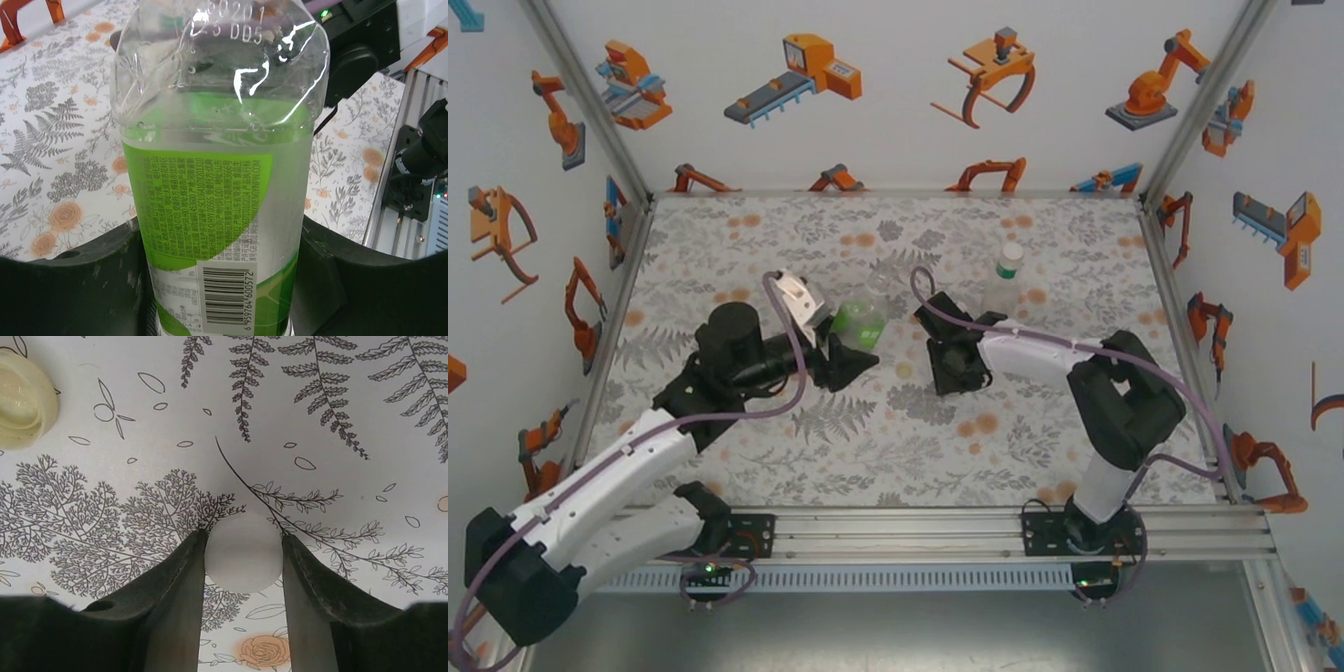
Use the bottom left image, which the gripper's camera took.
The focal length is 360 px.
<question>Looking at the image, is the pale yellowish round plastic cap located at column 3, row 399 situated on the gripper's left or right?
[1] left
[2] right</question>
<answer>1</answer>
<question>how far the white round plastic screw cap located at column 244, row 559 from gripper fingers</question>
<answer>0.5 in.</answer>
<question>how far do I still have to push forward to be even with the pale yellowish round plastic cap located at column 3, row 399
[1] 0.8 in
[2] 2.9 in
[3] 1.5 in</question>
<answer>1</answer>
